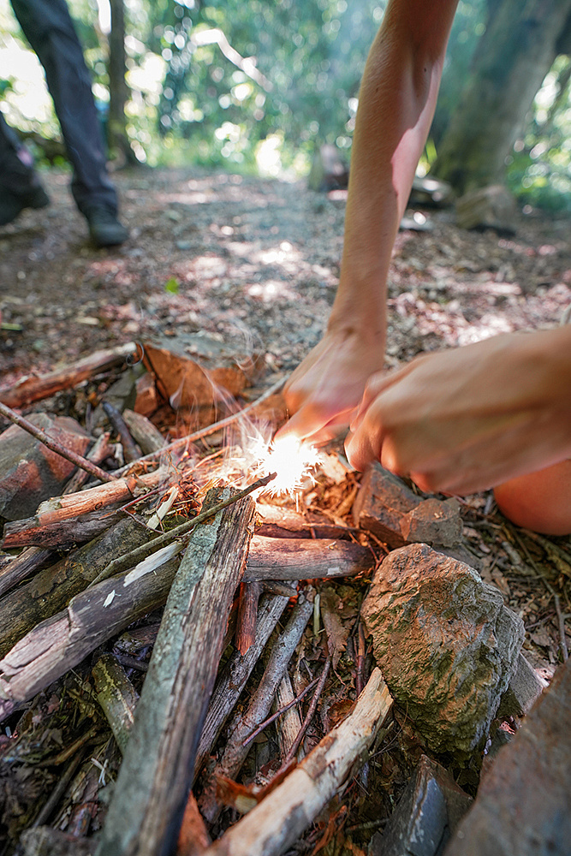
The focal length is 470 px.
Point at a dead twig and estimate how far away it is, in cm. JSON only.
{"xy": [175, 532], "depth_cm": 34.8}
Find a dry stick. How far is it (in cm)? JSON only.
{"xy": [257, 706], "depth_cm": 33.8}
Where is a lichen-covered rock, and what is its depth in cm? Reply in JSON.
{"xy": [442, 644], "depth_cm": 34.1}
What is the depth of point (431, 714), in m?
0.328
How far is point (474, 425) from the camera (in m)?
0.254
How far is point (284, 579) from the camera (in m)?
0.384
